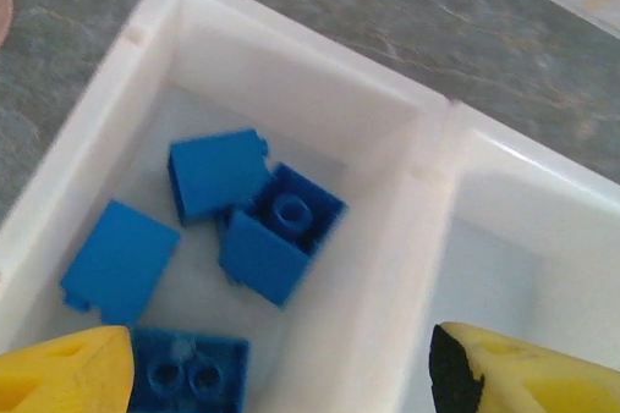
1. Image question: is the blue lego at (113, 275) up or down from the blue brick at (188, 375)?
Up
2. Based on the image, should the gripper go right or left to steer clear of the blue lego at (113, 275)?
Right
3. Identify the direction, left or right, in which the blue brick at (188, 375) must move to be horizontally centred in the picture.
Right
